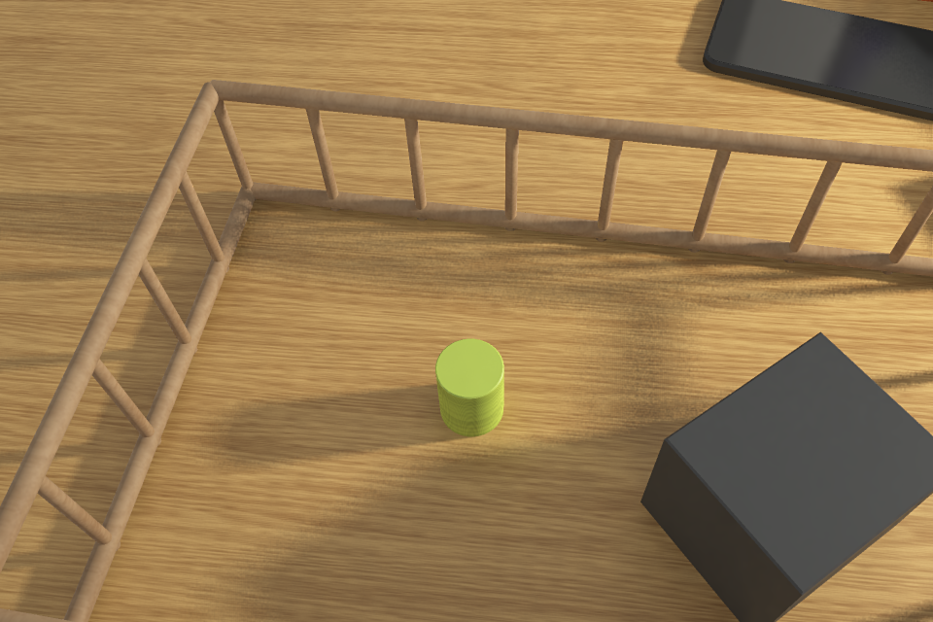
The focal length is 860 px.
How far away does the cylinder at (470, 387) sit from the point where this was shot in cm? Somewhere near 36.4 centimeters.
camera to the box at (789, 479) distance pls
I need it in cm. Depth: 30.9 centimeters.
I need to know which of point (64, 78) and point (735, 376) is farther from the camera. Point (64, 78), I'd say.
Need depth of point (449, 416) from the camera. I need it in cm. About 38.4 centimeters from the camera.
